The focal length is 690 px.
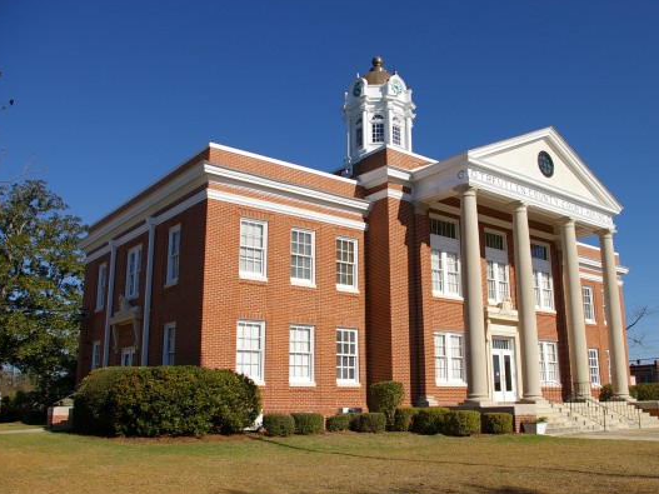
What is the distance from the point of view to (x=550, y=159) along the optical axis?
29.4 meters

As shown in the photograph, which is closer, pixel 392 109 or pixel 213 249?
pixel 213 249

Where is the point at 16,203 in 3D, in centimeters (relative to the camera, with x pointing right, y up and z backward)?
(-1888, 266, -4246)

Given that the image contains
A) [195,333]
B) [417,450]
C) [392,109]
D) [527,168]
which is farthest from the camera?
[392,109]

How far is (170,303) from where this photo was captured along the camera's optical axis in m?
25.0

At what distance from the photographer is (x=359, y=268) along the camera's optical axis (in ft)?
88.4

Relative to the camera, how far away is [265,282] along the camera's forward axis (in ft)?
79.6

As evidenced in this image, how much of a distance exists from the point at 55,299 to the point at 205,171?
21.4 meters

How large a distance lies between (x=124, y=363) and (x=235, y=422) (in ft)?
35.4

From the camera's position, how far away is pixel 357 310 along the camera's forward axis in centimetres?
2646

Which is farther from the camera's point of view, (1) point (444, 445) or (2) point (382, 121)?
(2) point (382, 121)

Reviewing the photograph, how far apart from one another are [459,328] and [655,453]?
12364 mm

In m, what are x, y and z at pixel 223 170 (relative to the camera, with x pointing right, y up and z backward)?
(-3.62, 2.61, -23.62)

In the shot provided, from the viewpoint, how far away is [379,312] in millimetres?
26236

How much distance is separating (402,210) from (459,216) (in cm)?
346

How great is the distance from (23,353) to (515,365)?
26573 millimetres

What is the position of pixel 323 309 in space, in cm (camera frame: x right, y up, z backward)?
(-22, -231, -2547)

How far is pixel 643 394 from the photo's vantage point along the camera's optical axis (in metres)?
32.6

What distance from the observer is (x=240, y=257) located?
24.1m

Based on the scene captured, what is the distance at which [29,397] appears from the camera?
32.2 m

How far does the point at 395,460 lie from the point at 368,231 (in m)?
13.7

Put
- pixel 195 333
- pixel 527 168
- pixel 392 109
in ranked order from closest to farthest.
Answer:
1. pixel 195 333
2. pixel 527 168
3. pixel 392 109
